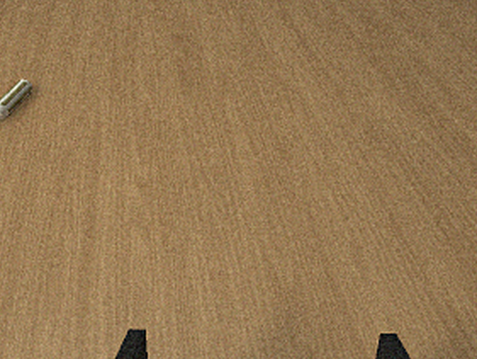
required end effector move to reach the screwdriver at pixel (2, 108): Left: 8.0 inches, up: 1.7 inches, forward: 9.1 inches
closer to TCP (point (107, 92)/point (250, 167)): Point (250, 167)
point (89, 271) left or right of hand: Left
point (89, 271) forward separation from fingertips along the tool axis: 3.5 inches
